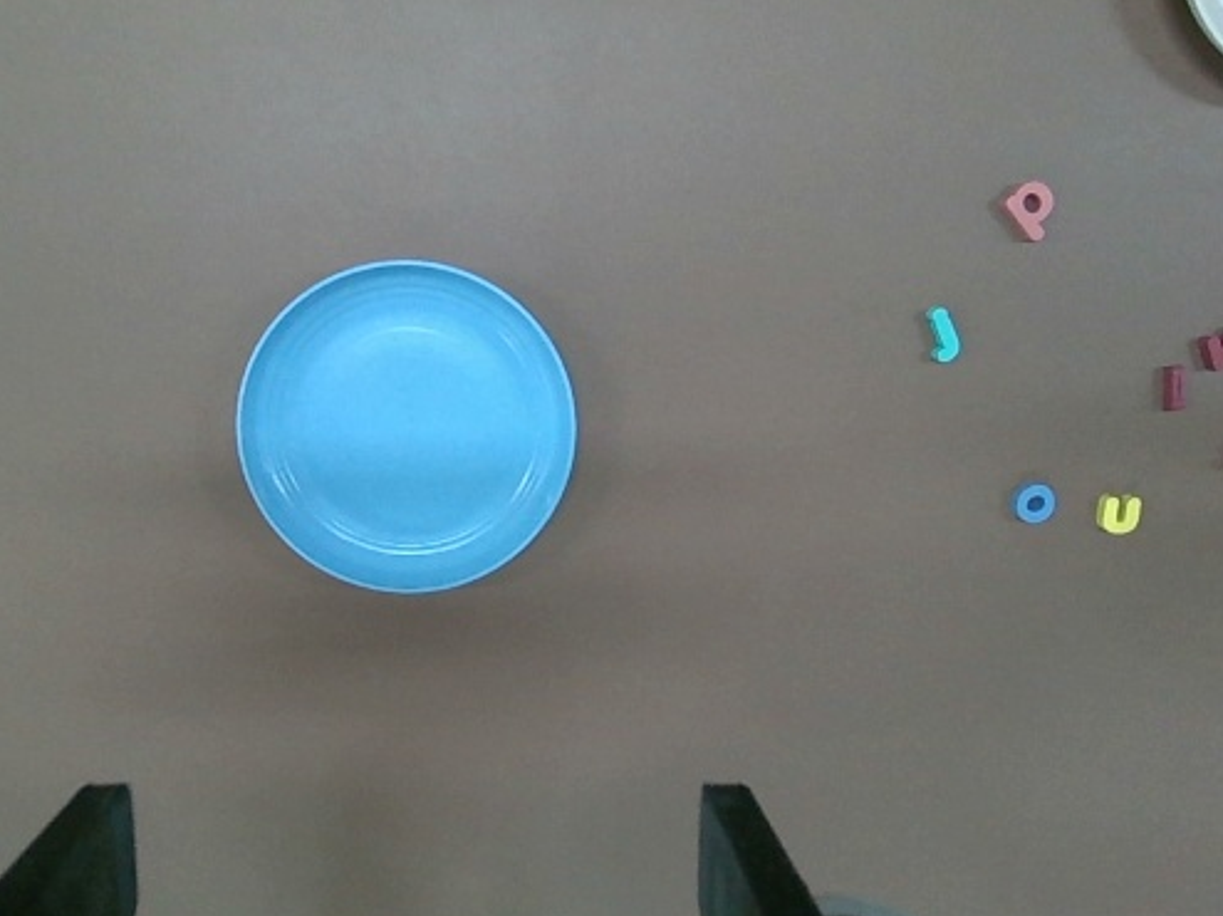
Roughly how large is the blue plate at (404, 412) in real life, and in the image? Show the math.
True span ≈ 19.7 cm
Opposite edges: (238, 425), (575, 425)
Span in the image = 575 − 238 = 337 px
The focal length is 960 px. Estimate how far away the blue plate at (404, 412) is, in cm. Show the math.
Depth = focal length × true span / span in the image = 960 × 19.7 / 337 = 56.1 cm
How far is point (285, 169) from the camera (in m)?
0.552
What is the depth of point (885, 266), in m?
0.572
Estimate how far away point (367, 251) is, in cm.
56.2
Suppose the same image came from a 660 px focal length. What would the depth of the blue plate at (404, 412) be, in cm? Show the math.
Depth = focal length × true span / span in the image = 660 × 19.7 / 337 = 38.6 cm
